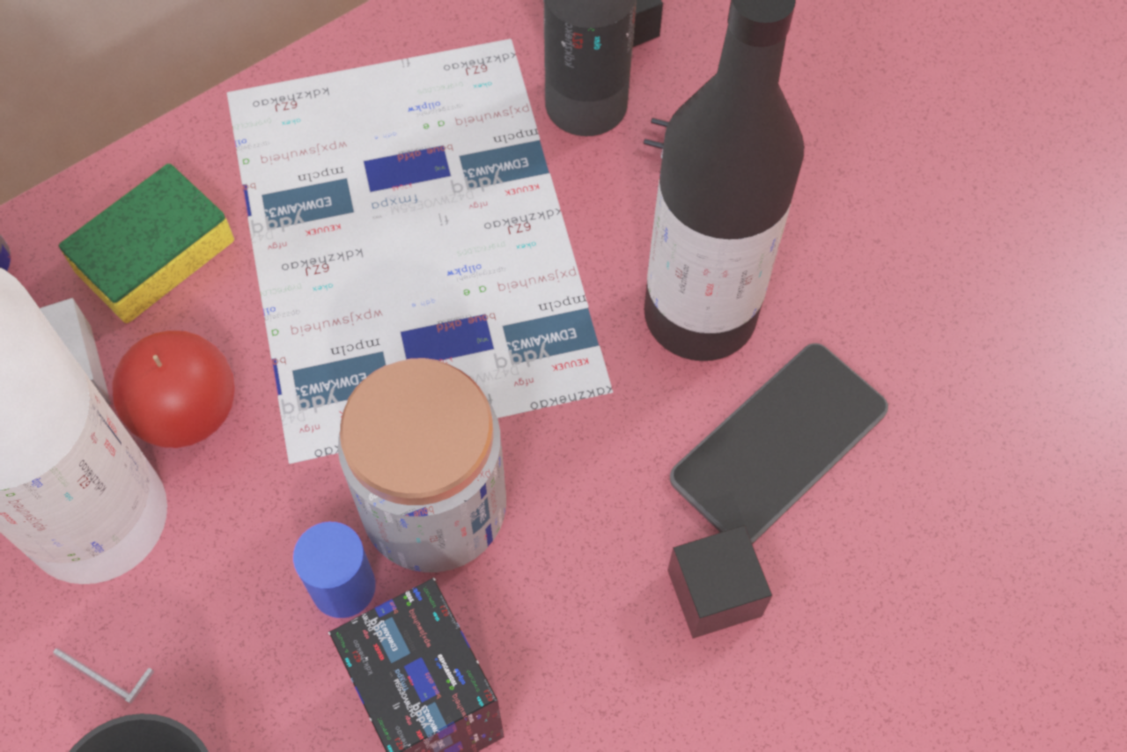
Need the closer of the sponge seen at x=147, y=242 and the box seen at x=419, y=675 to the camera.
A. the box B. the sponge
A. the box

How far back is point x=849, y=47 relative to the cylinder seen at x=335, y=570, as seen by the camera?
A. 402mm B. 240mm C. 144mm D. 86mm
B. 240mm

How far into the scene is the hex key seen at x=104, y=680, counting from the camera?
A. 392mm B. 1557mm C. 781mm
C. 781mm

How far off is the box seen at x=419, y=675 from the sponge seen at x=147, y=242?
A. 706mm B. 187mm C. 1372mm D. 363mm
D. 363mm

Is point x=435, y=724 more in the foreground than point x=811, y=706?
A. No B. Yes
B. Yes

Please compute the straight-line distance between the cylinder seen at x=335, y=570 and the hex key seen at x=104, y=680.
A. 80mm B. 157mm
B. 157mm

quick check: point x=1053, y=649 or point x=401, y=52 closer to cam?
A. point x=401, y=52 B. point x=1053, y=649
B. point x=1053, y=649

distance camera point x=379, y=469
A. 711mm B. 437mm
A. 711mm

